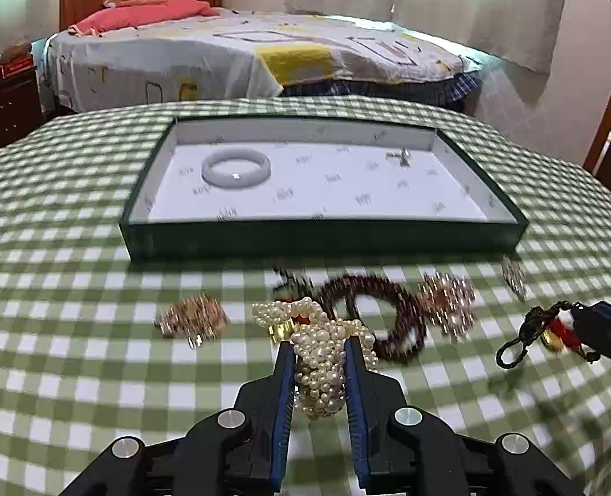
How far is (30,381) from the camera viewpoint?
0.490 feet

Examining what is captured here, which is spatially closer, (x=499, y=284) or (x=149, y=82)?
(x=499, y=284)

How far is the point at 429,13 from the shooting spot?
143.1 cm

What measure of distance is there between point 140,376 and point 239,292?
8.4 cm

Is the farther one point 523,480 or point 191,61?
point 191,61

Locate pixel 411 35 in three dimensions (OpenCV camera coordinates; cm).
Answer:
(56.0, -116.8, 158.5)

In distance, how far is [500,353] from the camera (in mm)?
195

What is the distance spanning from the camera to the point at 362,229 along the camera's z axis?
242mm

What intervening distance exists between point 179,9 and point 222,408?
235.8cm

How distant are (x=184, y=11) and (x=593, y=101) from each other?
92.77 inches

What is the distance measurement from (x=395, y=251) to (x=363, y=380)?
183 millimetres

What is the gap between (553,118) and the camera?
4.423ft

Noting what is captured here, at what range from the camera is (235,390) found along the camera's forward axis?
17.0cm

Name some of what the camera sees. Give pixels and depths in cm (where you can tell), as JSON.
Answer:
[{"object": "green tray", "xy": [322, 237], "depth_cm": 24.2}, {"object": "dark red bead bracelet", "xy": [373, 309]}, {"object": "bunched pearl necklace", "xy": [322, 373]}, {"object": "nightstand", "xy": [4, 108]}, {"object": "pale bangle", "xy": [236, 165]}, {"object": "bed", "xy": [260, 48], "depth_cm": 62.1}]

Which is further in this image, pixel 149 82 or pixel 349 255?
pixel 149 82

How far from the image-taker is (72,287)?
0.209m

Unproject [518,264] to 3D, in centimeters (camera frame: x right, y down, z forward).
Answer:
(19.0, 1.3, 27.1)

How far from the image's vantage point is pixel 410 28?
5.114ft
